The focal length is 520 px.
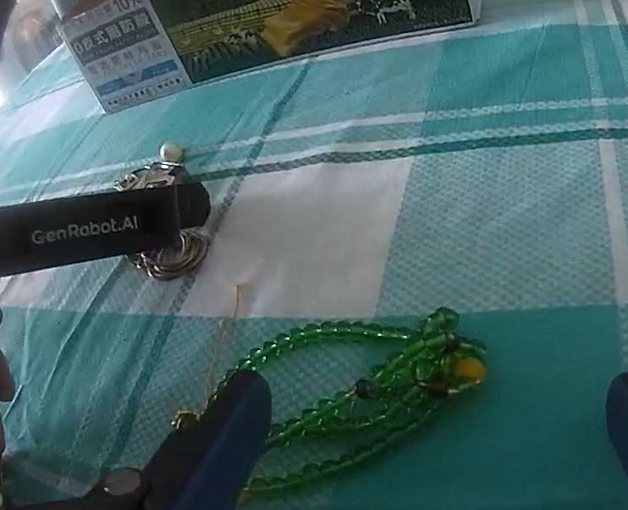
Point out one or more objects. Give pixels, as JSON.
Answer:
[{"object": "green bead necklace", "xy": [379, 392]}]

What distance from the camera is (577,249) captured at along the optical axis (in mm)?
144

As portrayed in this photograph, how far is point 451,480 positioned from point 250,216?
0.438 ft

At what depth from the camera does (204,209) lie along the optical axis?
0.219 meters

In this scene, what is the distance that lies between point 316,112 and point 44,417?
186 millimetres

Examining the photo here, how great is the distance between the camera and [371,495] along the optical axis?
0.399ft

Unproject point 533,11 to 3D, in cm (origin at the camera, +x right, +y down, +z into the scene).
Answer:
(11.8, -13.8, 25.0)

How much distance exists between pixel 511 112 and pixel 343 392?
5.35 inches

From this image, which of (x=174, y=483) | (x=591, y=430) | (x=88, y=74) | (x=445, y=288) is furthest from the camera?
(x=88, y=74)

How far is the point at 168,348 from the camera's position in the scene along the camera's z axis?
0.182 meters

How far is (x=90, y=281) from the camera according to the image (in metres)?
0.228

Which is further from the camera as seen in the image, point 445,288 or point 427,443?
point 445,288

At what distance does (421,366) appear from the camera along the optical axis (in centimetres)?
12.1

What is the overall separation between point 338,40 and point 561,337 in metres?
0.222

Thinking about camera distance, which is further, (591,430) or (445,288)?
(445,288)

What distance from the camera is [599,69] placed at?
0.197 meters

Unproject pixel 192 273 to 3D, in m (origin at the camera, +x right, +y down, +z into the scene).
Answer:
(-0.049, 0.008, 0.204)

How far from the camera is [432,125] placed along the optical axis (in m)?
0.211
